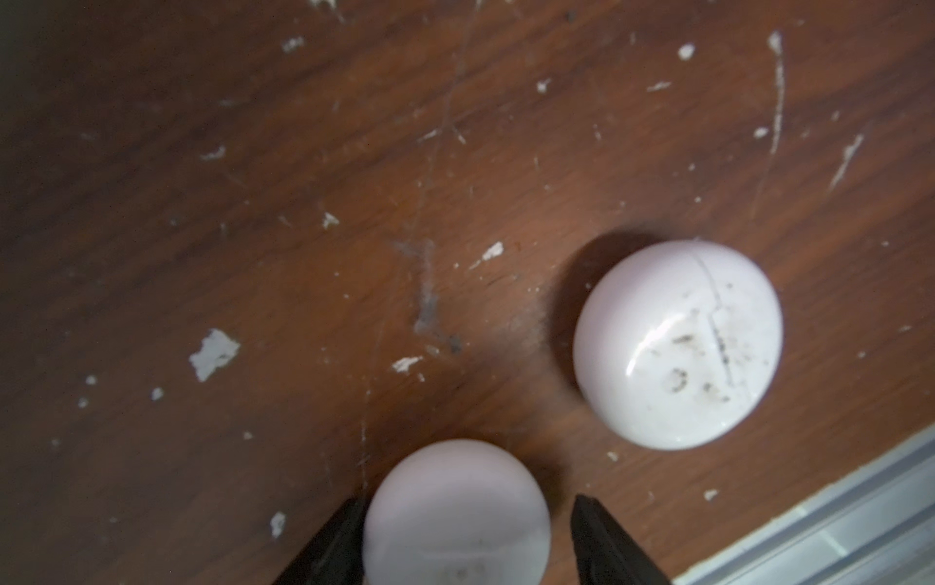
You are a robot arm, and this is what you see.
Find how much the scuffed case at pixel <677, 344> is above or below the end effector axis, per the wrist camera. You need 5 cm up.
L/R offset to the scuffed case at pixel <677, 344> from the tips? Something like 5 cm to the right.
tool tip to the blurred case at pixel <456, 512>, distance please Approximately 2 cm.
